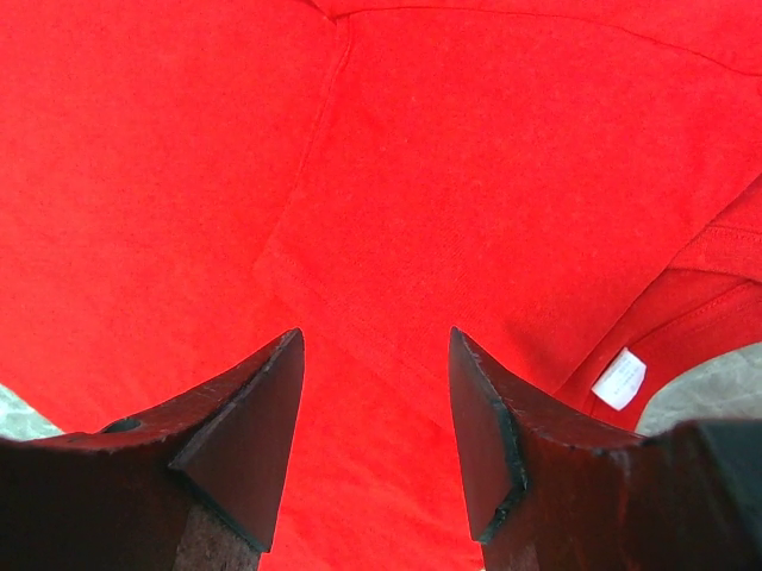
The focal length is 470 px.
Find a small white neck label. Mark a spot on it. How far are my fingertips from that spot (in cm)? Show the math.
Where the fingertips would meet: at (373, 341), depth: about 14.9 cm
Small white neck label: at (620, 381), depth: about 22.0 cm
Ahead = object depth - fingertip depth = 22.0 - 14.9 = 7.1 cm
Right of the fingertips: about 11.4 cm
Down from the fingertips: about 2.8 cm
Distance = sqrt(ahead^2 + right^2 + down^2) = sqrt(7.1^2 + 11.4^2 + 2.8^2) = 13.7 cm
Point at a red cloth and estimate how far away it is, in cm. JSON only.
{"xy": [374, 175], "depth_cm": 23.3}
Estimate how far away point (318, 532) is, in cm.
29.8
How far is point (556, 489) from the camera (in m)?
0.054
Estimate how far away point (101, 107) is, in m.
0.255
